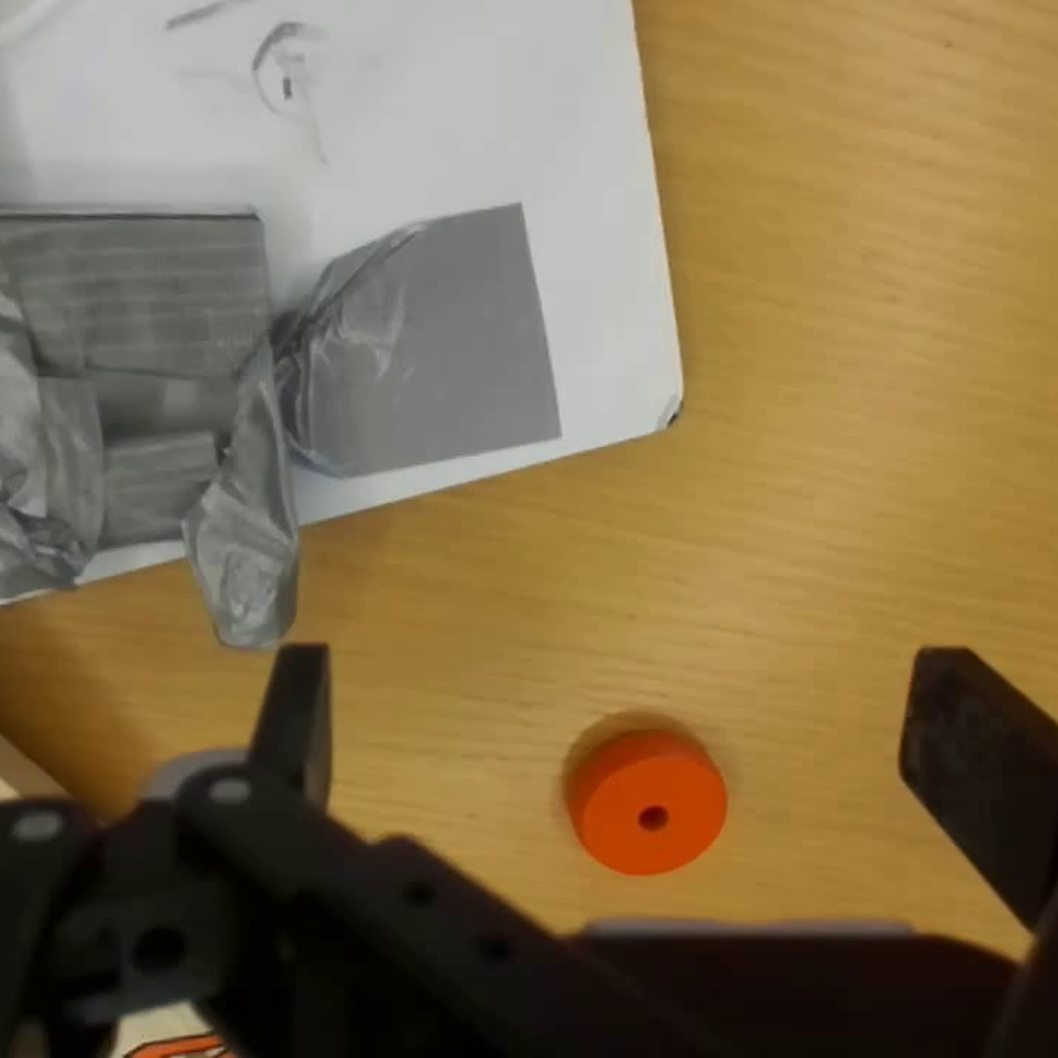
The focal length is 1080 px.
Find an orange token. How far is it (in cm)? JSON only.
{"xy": [645, 791], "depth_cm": 25.4}
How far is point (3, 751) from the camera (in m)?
0.22
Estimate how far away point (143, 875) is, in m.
0.11
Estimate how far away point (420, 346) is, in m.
0.21
